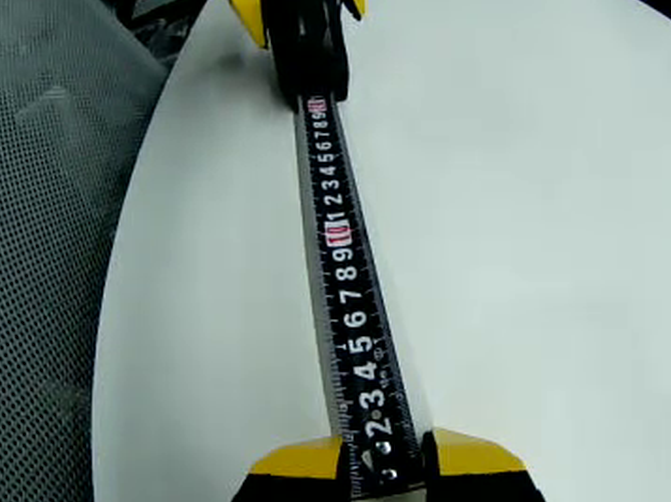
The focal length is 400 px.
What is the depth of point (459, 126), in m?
0.217
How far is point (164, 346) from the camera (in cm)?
15.4
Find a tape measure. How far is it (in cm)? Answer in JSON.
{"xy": [371, 412], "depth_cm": 12.4}
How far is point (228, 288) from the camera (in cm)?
16.8
